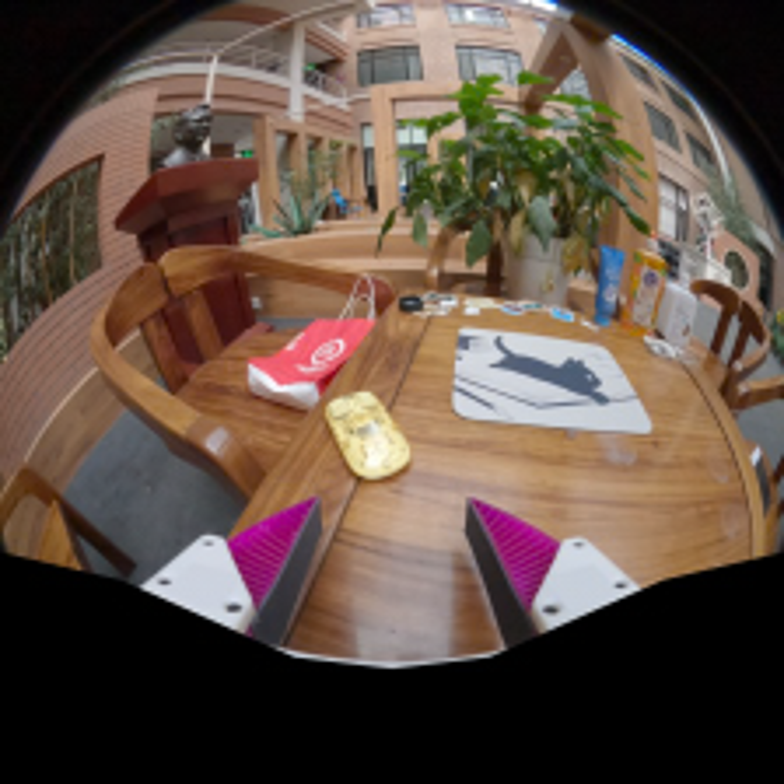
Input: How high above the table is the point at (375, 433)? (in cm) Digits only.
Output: 1.6
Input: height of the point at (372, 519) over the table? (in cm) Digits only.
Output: 0.0
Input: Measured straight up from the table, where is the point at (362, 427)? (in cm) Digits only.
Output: 1.8
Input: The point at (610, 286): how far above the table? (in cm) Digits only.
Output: 8.3
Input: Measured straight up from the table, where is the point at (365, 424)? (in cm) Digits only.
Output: 1.8
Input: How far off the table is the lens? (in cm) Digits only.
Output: 21.1
